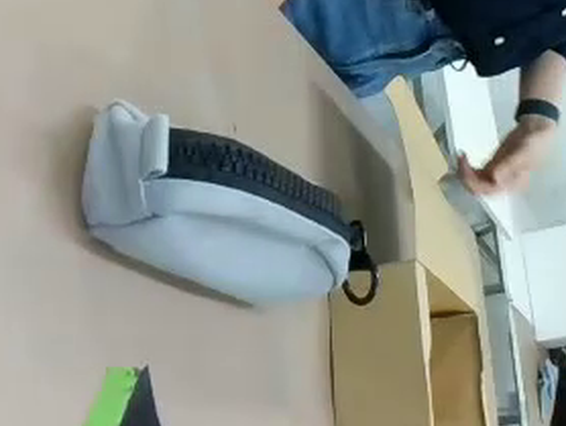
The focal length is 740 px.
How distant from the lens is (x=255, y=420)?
509 mm

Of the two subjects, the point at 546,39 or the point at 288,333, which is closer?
the point at 288,333

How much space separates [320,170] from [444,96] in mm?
811

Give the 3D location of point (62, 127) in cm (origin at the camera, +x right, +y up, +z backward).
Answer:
(-12.0, 4.5, -38.5)

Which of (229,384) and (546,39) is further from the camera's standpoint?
(546,39)

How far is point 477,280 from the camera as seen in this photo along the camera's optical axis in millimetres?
896

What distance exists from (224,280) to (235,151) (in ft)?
0.310

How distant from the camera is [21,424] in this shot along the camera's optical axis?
31.9 cm

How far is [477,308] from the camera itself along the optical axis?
849mm

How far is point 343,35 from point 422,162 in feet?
0.715

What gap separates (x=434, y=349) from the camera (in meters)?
0.843

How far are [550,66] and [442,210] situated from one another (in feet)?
0.908

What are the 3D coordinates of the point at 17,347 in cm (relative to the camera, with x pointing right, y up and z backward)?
(-12.4, -6.4, -32.8)

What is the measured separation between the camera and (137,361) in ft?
1.331

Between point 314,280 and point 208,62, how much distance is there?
184 mm

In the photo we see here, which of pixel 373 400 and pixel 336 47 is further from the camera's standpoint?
pixel 336 47

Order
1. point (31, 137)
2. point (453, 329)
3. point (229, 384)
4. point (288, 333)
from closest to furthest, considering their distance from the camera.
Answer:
1. point (31, 137)
2. point (229, 384)
3. point (288, 333)
4. point (453, 329)

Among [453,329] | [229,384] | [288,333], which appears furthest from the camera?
[453,329]

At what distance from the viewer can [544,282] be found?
2.472m

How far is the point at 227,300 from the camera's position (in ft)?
1.662

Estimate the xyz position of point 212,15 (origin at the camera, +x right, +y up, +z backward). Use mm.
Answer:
(-56, 155, -565)

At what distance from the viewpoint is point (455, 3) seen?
816 millimetres

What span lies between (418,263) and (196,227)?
0.304 meters
